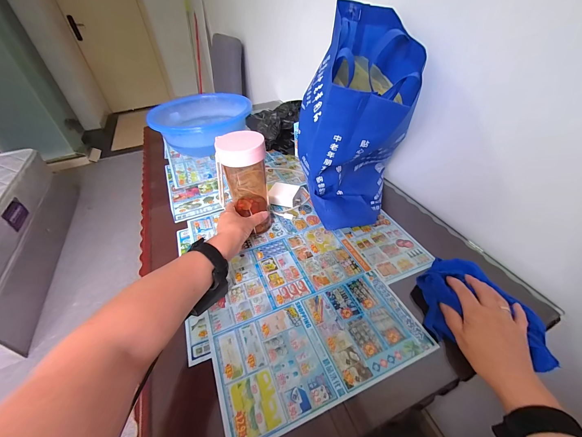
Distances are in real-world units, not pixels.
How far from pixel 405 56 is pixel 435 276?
362 millimetres

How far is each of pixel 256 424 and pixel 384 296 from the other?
250 millimetres

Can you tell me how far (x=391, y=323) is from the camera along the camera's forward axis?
38.1 centimetres

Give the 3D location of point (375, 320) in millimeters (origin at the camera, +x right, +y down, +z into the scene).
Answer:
(128, 153, 387)

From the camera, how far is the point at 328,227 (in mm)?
526

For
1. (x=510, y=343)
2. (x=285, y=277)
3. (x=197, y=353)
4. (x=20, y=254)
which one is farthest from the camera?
(x=20, y=254)

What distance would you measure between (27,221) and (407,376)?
2.01 meters

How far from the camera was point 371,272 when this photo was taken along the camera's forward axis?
0.45m

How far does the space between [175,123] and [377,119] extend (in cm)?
83.6

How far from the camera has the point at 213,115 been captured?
1.00 meters

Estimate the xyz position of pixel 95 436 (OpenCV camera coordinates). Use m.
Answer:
(-0.138, 0.153, 0.182)

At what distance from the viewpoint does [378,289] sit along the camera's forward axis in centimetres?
42.5

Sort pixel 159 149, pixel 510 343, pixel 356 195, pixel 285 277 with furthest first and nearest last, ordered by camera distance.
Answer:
pixel 159 149, pixel 356 195, pixel 285 277, pixel 510 343

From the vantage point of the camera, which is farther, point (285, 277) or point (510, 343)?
point (285, 277)

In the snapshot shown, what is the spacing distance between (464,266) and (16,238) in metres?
1.99

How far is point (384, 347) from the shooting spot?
0.36 meters

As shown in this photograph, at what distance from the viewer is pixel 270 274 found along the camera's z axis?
0.46 m

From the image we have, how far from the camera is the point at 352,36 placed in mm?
511

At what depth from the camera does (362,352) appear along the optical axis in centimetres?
35.5

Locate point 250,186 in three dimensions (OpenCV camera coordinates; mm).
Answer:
(-99, -79, 628)

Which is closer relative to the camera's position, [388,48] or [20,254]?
[388,48]

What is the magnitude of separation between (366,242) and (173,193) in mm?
496

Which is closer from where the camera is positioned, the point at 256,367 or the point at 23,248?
the point at 256,367
